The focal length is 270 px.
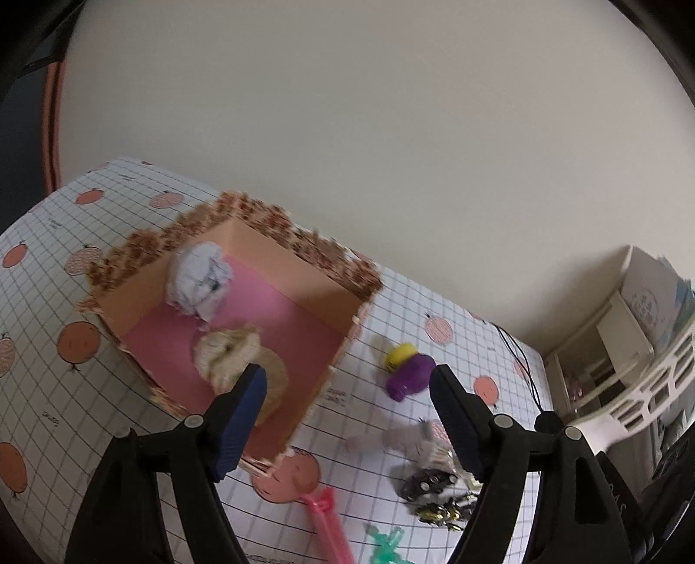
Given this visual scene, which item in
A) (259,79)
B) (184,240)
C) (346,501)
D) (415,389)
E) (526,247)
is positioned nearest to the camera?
(346,501)

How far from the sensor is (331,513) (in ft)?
0.637

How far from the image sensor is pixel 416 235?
52.0 cm

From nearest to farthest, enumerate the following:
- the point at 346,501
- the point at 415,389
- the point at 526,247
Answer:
the point at 346,501 < the point at 415,389 < the point at 526,247

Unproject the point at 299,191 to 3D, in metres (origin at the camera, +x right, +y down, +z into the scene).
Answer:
(-0.094, -0.219, 0.510)

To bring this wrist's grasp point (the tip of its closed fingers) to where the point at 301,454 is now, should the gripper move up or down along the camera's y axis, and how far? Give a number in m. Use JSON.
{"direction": "down", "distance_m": 0.130}

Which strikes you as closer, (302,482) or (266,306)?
(302,482)

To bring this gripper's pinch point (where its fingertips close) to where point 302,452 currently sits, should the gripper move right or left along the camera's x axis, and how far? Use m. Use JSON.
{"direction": "left", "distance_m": 0.046}

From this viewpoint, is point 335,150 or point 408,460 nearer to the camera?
point 408,460

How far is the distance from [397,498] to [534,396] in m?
0.411

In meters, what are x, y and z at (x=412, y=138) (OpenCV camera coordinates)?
(0.120, -0.289, 0.410)

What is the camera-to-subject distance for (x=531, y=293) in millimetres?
532

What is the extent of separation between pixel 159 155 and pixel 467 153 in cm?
71.7

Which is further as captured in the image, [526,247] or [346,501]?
[526,247]

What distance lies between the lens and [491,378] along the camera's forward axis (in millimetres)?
438

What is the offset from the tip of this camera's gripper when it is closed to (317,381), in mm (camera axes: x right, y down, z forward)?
(-34, 66, 179)

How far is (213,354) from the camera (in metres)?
0.247

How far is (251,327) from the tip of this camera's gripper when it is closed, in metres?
0.186

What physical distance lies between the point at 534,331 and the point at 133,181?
3.499ft

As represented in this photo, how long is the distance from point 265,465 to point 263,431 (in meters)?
0.101

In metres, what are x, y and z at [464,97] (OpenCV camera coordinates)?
(0.211, -0.356, 0.339)

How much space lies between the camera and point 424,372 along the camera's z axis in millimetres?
317

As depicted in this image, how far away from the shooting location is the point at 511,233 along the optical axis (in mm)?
466

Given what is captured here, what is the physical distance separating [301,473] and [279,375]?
4.31 inches

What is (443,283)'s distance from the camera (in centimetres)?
57.0

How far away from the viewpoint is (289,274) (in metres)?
0.354

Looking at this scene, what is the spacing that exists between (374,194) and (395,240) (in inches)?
4.18
